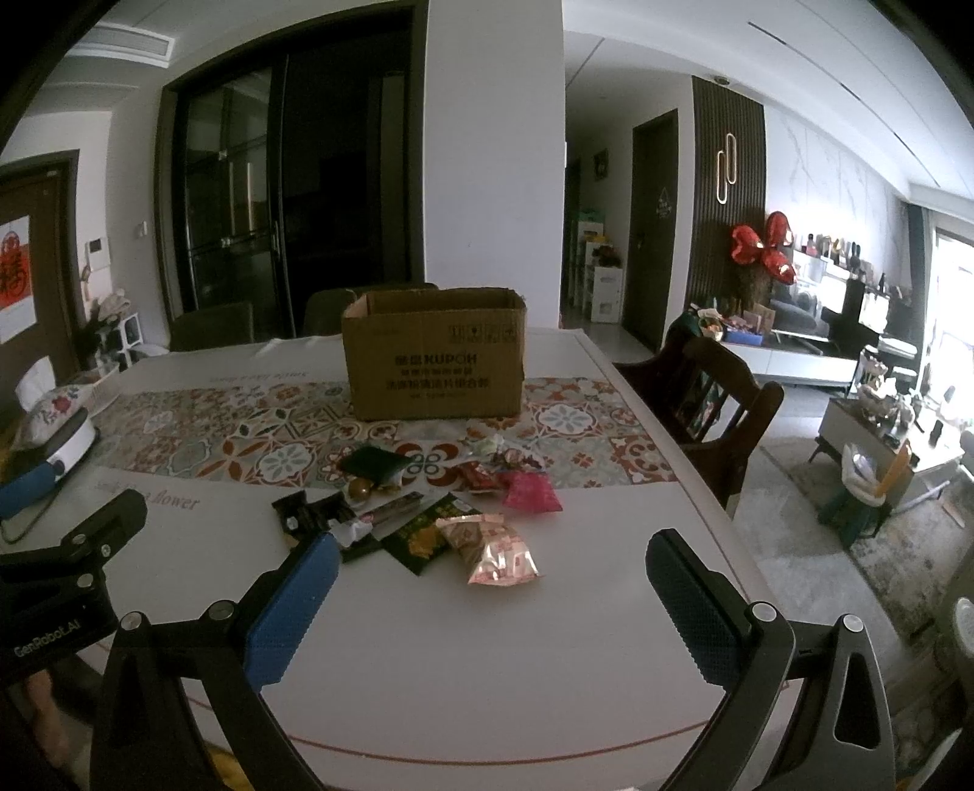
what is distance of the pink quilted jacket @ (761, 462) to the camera This photo doesn't show any pink quilted jacket.
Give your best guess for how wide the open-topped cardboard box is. About 226 millimetres across.
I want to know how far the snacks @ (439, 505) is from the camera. The depth is 341 millimetres.
